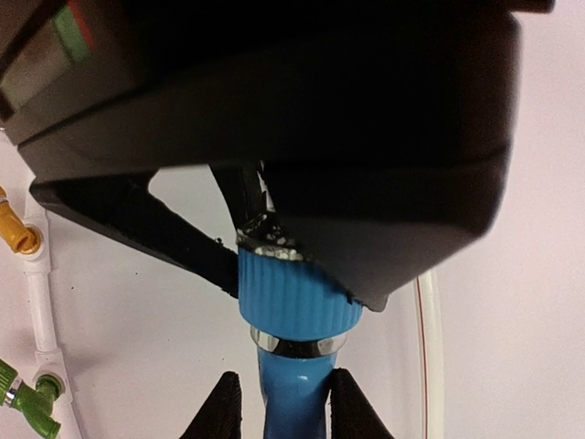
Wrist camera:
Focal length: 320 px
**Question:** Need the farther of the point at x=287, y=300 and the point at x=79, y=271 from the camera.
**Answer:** the point at x=79, y=271

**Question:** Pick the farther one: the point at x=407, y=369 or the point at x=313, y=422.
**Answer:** the point at x=407, y=369

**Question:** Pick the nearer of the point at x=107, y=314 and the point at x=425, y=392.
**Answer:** the point at x=425, y=392

